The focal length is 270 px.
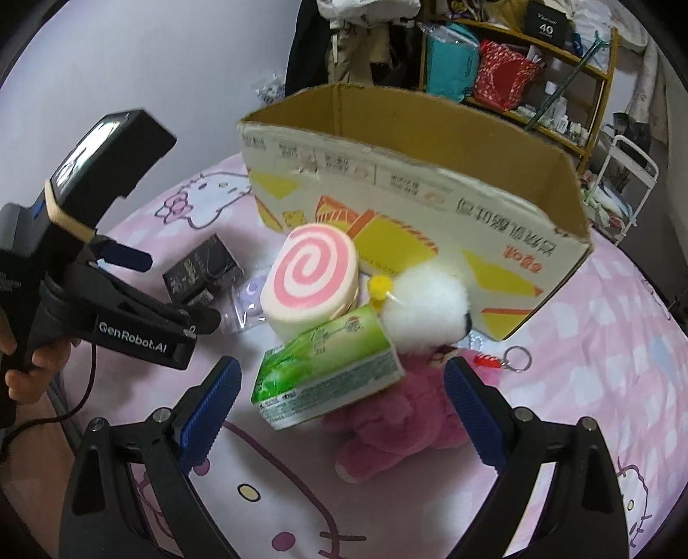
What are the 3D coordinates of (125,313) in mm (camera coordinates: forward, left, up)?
(89, 97, -13)

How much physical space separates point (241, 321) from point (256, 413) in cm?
7.2

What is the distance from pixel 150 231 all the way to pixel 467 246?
355mm

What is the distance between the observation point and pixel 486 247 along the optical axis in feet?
0.415

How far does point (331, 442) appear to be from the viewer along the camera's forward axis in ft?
0.473

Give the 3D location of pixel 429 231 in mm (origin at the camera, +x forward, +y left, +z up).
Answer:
(143, -50, 31)

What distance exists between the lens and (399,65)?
0.812 m

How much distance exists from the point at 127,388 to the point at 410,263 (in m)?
0.251

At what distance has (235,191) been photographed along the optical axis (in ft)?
0.999

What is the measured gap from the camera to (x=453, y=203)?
119 millimetres

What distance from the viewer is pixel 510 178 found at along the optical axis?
0.664 ft

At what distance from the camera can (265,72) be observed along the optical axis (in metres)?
0.850

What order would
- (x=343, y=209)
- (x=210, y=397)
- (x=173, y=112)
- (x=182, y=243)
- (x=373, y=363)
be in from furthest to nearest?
(x=173, y=112), (x=182, y=243), (x=343, y=209), (x=373, y=363), (x=210, y=397)

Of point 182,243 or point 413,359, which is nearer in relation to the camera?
point 413,359

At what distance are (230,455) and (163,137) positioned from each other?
18.6 centimetres

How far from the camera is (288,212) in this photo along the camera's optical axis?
0.695ft

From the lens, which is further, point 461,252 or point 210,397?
point 461,252

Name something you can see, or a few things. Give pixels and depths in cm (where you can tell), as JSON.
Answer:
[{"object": "red keychain", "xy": [505, 361]}, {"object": "open cardboard box", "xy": [408, 188], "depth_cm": 12.9}, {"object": "roll cushion", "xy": [308, 280], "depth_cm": 15.9}, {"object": "green tissue pack", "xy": [326, 377], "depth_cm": 11.6}, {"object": "pink plush", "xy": [400, 425], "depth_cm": 11.5}]
